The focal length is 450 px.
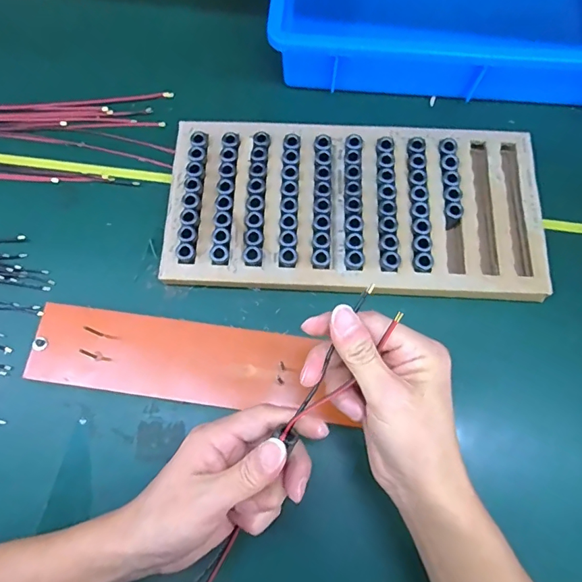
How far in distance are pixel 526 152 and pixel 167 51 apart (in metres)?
0.457

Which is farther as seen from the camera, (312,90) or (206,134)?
(312,90)

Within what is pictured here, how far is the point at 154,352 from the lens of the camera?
1.354 feet

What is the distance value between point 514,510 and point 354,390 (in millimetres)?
209

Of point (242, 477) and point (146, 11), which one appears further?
point (146, 11)

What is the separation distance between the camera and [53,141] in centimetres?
48.4

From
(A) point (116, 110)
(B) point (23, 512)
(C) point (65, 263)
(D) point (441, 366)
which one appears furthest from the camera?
(A) point (116, 110)

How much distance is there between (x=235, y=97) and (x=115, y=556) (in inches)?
17.78

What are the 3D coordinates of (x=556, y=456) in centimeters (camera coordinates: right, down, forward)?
(23.0, 14.3, 38.8)

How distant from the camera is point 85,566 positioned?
0.294m

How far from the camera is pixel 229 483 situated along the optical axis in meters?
0.291

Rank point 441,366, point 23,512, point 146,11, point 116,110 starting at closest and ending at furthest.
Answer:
point 441,366 → point 23,512 → point 116,110 → point 146,11

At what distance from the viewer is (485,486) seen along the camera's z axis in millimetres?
394

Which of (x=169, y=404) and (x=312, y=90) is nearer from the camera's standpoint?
(x=169, y=404)

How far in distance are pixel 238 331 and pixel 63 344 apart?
157 mm

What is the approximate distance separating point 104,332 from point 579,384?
0.431 metres

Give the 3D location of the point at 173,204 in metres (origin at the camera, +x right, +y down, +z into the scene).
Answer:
(-0.114, -0.084, 0.436)

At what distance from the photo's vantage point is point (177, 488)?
29.2 centimetres

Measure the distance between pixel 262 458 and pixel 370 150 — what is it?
31.1 centimetres

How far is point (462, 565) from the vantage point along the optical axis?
27.9 centimetres

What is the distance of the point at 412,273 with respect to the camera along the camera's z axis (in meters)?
0.414

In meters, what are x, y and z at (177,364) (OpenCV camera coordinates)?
(-0.103, 0.067, 0.409)

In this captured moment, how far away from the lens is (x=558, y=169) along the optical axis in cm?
48.5
